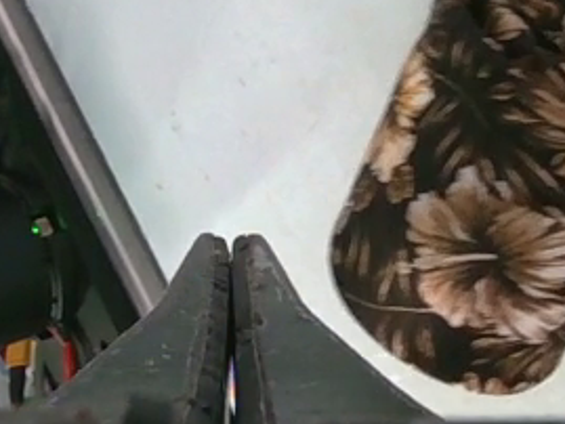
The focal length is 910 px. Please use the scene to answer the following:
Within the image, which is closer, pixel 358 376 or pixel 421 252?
pixel 358 376

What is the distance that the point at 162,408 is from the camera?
0.262 ft

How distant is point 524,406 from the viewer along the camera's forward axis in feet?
0.719

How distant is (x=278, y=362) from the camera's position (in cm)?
9.1

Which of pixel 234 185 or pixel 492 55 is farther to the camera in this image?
pixel 234 185

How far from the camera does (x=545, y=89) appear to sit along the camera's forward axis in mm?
139

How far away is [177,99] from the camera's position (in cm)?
28.3

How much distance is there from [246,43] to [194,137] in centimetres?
4.2

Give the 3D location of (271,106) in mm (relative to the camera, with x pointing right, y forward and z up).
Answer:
(-3, 252, 30)

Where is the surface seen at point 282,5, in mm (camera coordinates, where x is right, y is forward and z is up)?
(0, 239, 55)

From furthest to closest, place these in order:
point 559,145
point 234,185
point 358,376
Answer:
point 234,185
point 559,145
point 358,376

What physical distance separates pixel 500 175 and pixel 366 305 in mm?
35

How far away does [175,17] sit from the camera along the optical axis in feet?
0.896

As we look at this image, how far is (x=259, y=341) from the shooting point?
0.308 feet

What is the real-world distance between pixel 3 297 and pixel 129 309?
0.150ft

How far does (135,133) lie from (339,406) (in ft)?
0.776

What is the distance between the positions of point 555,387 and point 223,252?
4.28 inches

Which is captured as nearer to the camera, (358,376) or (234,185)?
(358,376)

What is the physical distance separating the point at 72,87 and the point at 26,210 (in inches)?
2.00

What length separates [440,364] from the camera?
156 mm

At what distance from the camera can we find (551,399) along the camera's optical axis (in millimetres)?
212

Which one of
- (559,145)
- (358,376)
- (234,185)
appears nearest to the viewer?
(358,376)

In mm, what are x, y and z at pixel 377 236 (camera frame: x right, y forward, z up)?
(16, 160, -4)
